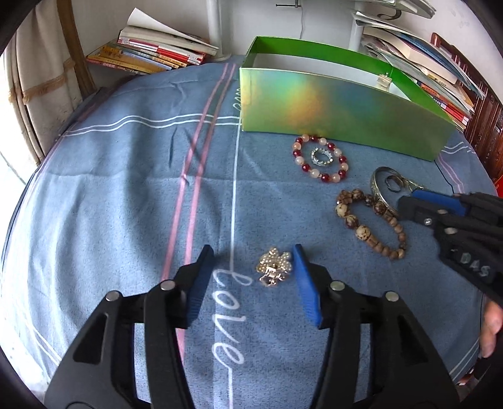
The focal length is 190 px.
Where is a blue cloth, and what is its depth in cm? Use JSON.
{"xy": [95, 220], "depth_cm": 13.8}
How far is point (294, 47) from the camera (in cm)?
25.2
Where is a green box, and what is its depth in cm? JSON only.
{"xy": [280, 101], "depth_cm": 16.1}
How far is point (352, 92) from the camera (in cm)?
13.8
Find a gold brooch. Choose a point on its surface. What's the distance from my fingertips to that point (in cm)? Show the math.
Where the fingertips would meet: at (251, 250), depth ≈ 13.1 cm
Gold brooch: at (275, 266), depth ≈ 11.3 cm
Forward = object depth − fingertip depth = 11.3 − 13.1 = -1.8 cm
Right of the fingertips ≈ 1.5 cm
Down from the fingertips ≈ 0.6 cm
Total distance = √(forward² + right² + down²) = √((-1.8)² + 1.5² + 0.6²) = 2.4 cm
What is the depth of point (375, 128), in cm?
16.5
